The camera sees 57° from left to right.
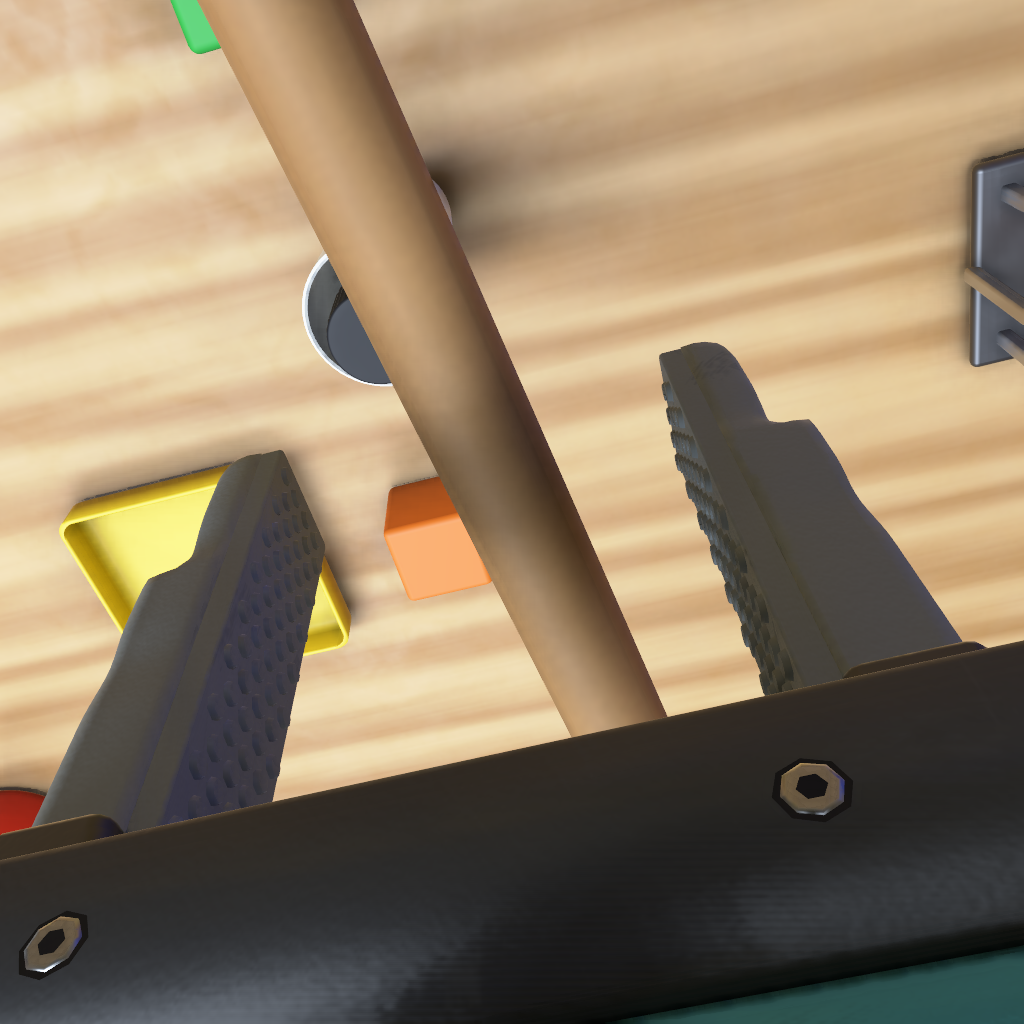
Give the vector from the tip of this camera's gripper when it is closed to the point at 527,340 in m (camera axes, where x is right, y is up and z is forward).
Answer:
(0.013, 0.082, 0.354)

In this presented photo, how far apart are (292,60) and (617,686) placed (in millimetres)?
108

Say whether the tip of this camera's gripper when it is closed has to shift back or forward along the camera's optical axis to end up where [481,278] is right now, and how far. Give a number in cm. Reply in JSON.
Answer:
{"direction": "forward", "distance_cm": 33.4}

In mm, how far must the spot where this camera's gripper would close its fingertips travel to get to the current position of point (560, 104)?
344

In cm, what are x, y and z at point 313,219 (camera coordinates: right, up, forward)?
(-2.7, 4.0, 13.1)

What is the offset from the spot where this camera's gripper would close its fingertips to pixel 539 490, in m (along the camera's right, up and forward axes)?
(0.009, -0.006, -0.005)

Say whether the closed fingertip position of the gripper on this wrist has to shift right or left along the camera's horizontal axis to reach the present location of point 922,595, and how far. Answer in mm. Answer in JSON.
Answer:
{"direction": "right", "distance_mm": 42}

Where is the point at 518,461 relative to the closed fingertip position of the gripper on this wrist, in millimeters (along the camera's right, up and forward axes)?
(6, -2, -8)

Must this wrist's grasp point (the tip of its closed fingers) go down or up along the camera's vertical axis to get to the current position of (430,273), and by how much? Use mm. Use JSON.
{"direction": "up", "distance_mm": 24}

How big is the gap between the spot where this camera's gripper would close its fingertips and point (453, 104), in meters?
0.341

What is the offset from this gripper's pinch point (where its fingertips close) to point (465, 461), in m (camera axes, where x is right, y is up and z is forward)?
(-0.002, -0.002, -0.009)

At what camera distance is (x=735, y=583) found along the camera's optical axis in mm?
109

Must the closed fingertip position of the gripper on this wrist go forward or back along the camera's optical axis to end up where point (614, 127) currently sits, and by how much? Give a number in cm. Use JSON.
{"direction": "forward", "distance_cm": 29.8}

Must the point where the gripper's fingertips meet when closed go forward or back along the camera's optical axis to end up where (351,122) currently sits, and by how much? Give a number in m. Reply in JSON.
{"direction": "back", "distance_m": 0.032}

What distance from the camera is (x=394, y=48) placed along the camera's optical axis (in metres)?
0.428

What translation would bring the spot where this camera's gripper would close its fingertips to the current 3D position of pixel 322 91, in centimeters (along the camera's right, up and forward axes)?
(-1.9, 4.3, -3.4)

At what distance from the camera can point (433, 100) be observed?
440mm

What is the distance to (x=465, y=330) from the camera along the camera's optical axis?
0.443ft
